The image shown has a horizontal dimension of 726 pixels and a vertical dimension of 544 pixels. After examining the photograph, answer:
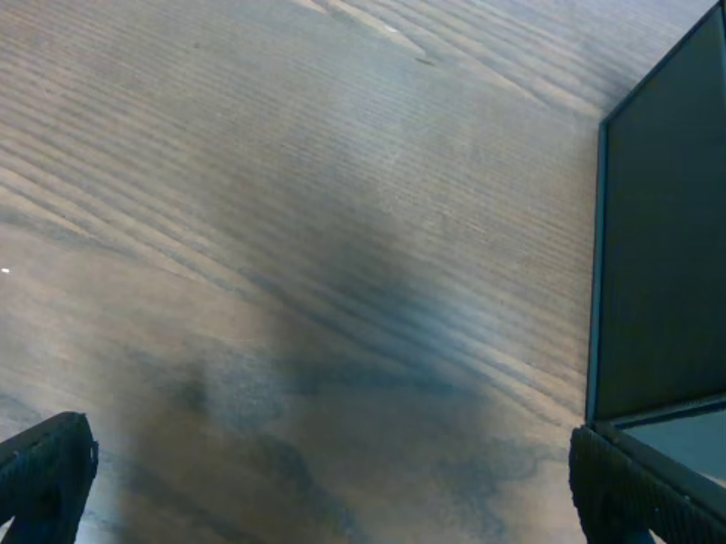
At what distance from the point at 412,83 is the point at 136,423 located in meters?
0.215

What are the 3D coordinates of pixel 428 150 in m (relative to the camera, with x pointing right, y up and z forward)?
(0.033, 0.062, 0.252)

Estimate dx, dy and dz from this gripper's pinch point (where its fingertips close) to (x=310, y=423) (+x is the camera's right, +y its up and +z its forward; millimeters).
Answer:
(-13, -22, 85)

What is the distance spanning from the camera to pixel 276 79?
0.249m

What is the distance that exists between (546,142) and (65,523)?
270mm

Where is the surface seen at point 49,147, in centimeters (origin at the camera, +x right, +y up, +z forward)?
(-13.5, 5.4, 20.3)

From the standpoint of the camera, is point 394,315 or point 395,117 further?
point 395,117

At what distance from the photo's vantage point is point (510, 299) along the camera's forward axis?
22.4 centimetres

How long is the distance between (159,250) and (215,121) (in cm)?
7.2

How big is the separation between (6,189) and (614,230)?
0.880ft

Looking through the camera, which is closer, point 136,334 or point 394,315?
point 136,334

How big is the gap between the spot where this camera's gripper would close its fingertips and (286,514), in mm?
87

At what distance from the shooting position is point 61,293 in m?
0.178

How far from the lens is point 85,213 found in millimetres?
194

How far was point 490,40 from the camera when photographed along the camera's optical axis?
303mm

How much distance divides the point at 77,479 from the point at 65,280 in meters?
0.116

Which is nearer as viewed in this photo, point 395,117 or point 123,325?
point 123,325

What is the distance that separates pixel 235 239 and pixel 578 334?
157 mm

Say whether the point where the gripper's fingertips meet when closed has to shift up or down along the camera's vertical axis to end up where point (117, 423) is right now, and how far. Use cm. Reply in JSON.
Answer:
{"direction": "down", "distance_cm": 1.9}

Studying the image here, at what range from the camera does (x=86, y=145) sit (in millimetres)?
207

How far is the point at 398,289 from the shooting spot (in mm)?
212

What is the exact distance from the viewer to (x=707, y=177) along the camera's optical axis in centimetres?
18.8

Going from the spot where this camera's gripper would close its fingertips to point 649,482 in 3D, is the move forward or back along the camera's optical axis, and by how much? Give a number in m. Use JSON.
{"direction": "back", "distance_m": 0.020}

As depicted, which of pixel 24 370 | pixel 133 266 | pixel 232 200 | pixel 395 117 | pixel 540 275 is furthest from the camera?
pixel 395 117

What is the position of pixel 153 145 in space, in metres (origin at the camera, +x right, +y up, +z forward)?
(-0.094, 0.057, 0.215)

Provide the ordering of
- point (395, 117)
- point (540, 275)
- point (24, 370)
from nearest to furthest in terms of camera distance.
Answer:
point (24, 370) → point (540, 275) → point (395, 117)

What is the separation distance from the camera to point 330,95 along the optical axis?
0.252 meters
